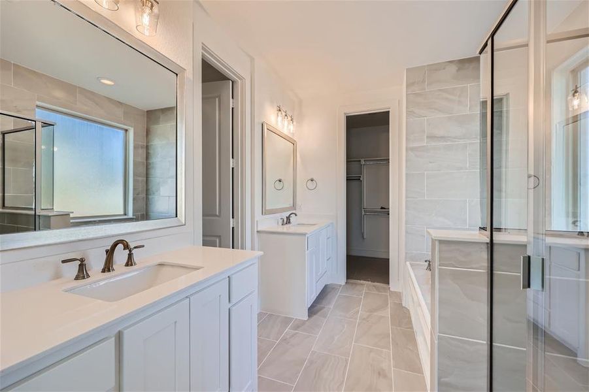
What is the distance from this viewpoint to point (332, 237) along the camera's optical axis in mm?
3408

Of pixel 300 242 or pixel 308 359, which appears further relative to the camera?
pixel 300 242

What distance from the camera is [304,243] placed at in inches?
97.6

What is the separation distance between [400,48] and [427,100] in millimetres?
677

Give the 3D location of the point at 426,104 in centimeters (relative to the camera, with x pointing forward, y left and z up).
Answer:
(277, -148, 103)

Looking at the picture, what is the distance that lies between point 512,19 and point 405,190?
198 centimetres

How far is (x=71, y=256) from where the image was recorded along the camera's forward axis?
1057mm

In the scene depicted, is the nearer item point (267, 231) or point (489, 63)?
point (489, 63)

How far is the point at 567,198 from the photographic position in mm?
934

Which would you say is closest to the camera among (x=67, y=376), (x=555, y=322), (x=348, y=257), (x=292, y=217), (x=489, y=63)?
(x=67, y=376)

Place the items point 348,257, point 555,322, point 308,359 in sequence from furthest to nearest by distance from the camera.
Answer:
point 348,257 > point 308,359 > point 555,322

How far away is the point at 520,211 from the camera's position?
3.32 ft

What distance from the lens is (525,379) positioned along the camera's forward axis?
1020mm

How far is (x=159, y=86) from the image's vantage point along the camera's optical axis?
4.99 feet

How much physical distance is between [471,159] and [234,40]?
2.66 meters

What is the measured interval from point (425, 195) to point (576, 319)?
1.94 meters

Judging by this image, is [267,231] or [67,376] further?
[267,231]

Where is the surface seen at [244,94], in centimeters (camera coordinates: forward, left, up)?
(243, 49, 100)

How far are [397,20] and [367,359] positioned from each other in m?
2.69

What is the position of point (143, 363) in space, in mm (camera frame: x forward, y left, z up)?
(817, 499, -554)

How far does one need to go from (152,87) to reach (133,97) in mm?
146

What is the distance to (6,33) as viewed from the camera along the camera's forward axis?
0.91m

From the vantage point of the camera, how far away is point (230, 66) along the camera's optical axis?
2215 millimetres
